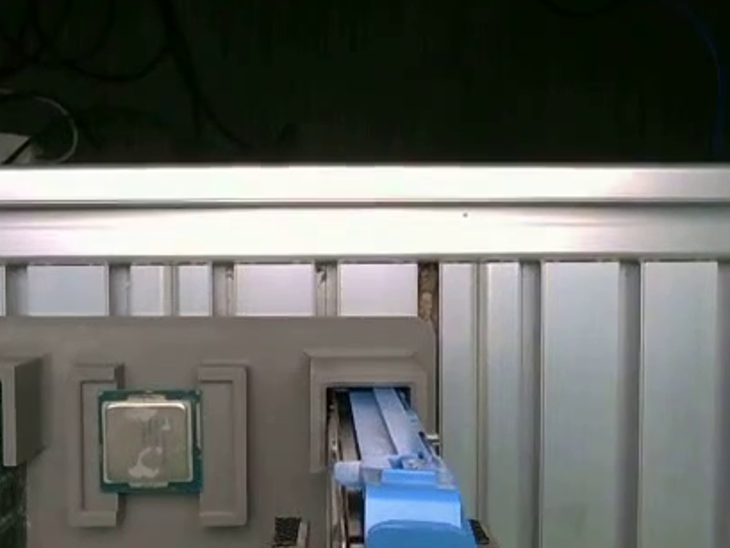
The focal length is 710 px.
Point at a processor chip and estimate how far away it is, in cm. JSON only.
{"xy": [150, 427], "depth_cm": 25.4}
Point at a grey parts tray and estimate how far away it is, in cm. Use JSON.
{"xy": [261, 372], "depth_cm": 26.5}
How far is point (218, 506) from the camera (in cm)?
25.8
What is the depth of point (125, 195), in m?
0.272
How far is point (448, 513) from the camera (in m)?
0.131
